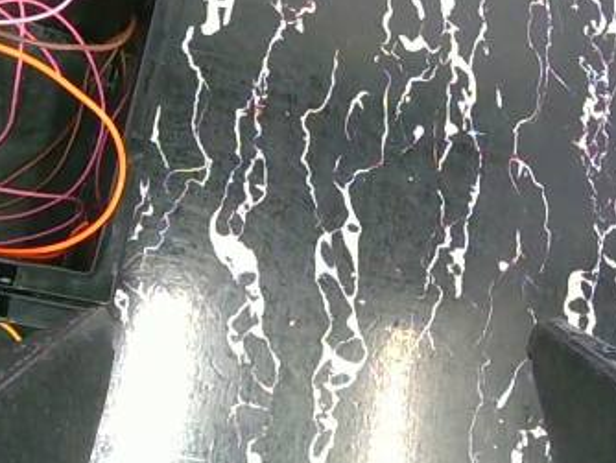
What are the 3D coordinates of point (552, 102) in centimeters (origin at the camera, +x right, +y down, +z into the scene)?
(14.6, -7.7, 42.3)

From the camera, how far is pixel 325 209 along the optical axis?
0.360 metres

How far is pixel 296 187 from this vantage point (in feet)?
1.160

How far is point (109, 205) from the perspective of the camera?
23.3 centimetres

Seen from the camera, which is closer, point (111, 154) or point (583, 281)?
point (111, 154)

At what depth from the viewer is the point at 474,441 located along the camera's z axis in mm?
390

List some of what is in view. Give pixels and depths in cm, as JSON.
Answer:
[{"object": "black divided bin", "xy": [141, 6], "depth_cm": 26.0}, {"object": "table", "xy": [443, 154], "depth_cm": 39.0}]

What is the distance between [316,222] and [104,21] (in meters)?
0.137

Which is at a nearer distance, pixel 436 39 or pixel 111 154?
pixel 111 154

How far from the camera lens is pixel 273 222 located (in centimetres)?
34.8

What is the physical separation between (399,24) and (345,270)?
135mm

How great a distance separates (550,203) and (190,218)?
0.707 ft

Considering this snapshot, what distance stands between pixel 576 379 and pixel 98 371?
0.086 metres

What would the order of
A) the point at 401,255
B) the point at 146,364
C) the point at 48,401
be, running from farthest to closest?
the point at 401,255, the point at 146,364, the point at 48,401

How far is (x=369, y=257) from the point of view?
0.369 meters

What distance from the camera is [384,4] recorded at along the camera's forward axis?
14.95 inches

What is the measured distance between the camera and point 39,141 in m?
0.303

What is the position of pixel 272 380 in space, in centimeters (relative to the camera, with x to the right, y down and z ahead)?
(-1.7, 7.1, 34.4)
